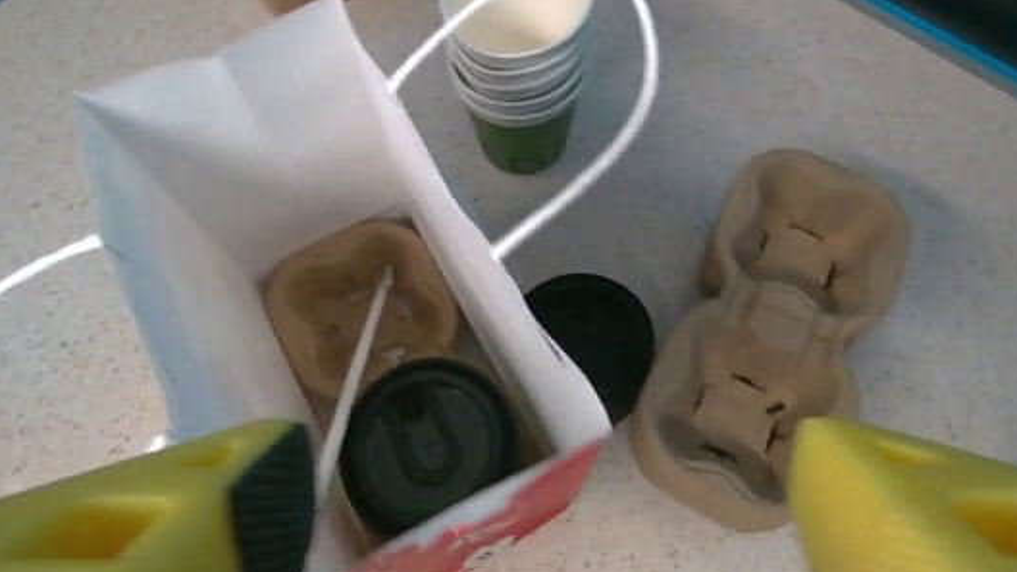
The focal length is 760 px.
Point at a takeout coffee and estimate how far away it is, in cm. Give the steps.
Location: (426, 443)
Opposite edges: (343, 481), (504, 393)
Size in pixels = √((504 - 343)² + (481 - 393)²) = 183 px
Real size ≈ 8.6 cm
Depth = focal length · real size / size in pixels = 760 · 8.6 / 183 = 35.7 cm
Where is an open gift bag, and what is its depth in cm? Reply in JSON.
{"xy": [208, 168], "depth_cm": 36.2}
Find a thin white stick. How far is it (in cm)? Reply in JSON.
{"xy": [355, 370], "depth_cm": 40.4}
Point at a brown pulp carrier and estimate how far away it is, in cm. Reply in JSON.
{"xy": [359, 293], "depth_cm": 50.4}
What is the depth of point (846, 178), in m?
0.457
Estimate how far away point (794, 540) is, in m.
0.452
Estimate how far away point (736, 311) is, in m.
0.423
